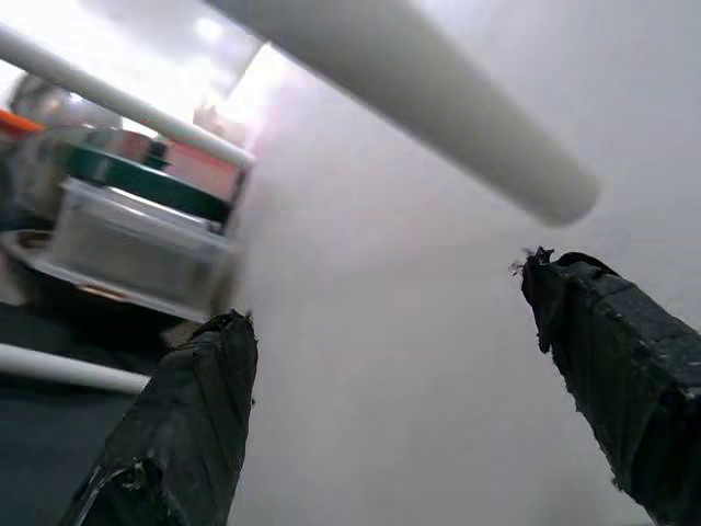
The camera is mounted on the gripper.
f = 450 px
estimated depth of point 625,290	0.08 metres
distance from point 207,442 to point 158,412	0.01 metres
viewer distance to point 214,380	0.08 metres
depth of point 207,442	0.07 metres
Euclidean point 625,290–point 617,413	0.02 metres
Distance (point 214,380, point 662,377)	0.07 metres
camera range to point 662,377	0.06 metres
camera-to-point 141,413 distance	0.07 metres
